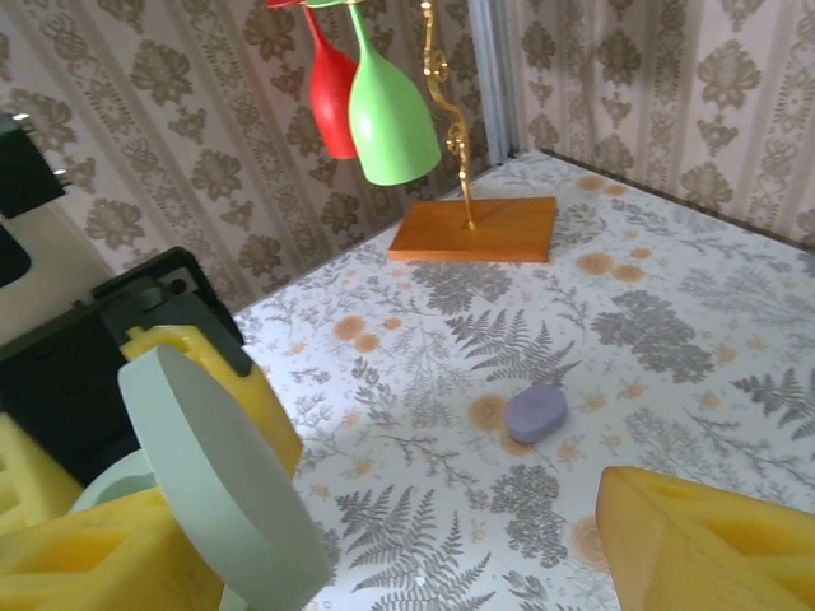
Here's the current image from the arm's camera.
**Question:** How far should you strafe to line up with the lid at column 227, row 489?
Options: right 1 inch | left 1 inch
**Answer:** left 1 inch

